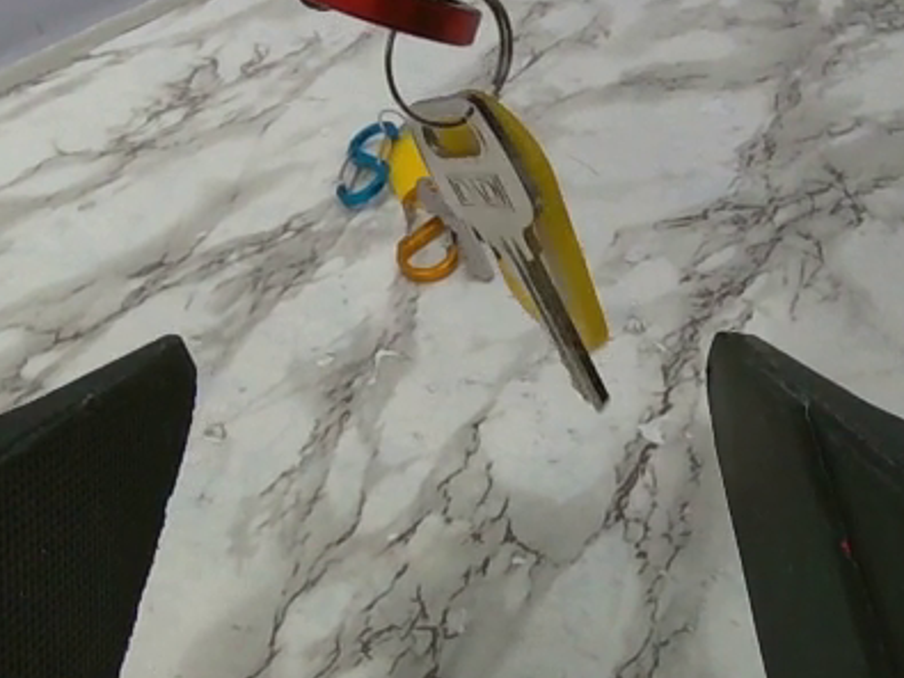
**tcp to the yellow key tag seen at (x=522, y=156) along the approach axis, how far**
Something like 0.6 centimeters.

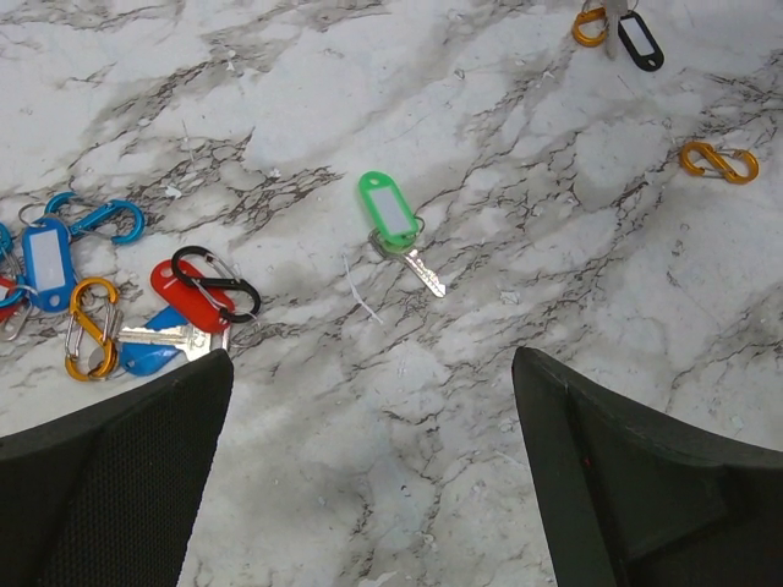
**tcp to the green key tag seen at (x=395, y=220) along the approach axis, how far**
Something like 11.9 centimeters.

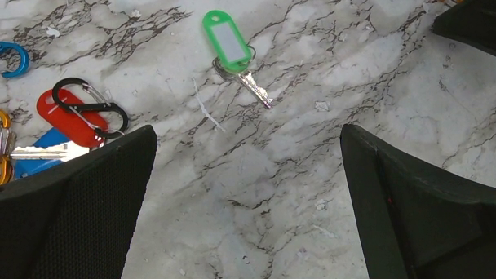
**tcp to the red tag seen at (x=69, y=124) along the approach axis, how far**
Something like 3.1 centimeters.

